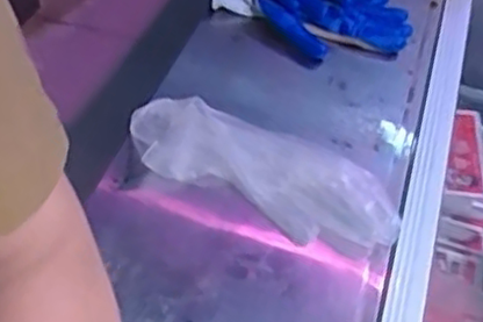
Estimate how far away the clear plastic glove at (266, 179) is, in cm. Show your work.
Endpoints: (138, 109), (396, 237)
Real size ≈ 25.3 cm
Apparent size = √((396 − 138)² + (237 − 109)²) = 288 px
Focal length ≈ 770 px
Depth = focal length × real size ÷ apparent size = 770 × 25.3 ÷ 288 = 67.6 cm
